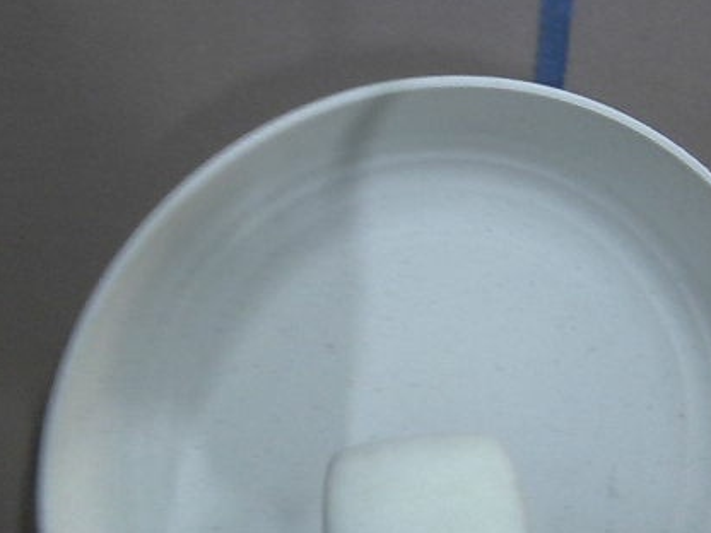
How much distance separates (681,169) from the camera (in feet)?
0.761

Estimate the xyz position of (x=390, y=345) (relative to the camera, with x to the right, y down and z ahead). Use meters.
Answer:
(0.011, 0.024, 0.241)

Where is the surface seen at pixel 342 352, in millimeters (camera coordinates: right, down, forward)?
(-4, 26, 240)

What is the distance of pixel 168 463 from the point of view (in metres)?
0.237

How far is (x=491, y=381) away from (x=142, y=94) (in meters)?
0.134

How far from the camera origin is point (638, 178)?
0.236 meters

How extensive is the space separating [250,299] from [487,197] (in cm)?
7.8

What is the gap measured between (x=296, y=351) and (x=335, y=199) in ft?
0.154

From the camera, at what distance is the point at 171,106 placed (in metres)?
0.234

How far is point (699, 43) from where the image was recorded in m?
0.239

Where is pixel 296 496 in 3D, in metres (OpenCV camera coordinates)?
(-0.017, 0.068, 0.241)

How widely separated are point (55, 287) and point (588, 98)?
0.557 ft

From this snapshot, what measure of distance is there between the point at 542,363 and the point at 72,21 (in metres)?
0.173

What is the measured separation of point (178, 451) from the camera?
0.237 metres

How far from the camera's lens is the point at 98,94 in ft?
0.750

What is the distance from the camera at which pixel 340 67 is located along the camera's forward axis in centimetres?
23.8

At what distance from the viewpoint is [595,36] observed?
239 millimetres

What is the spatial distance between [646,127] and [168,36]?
0.143 metres
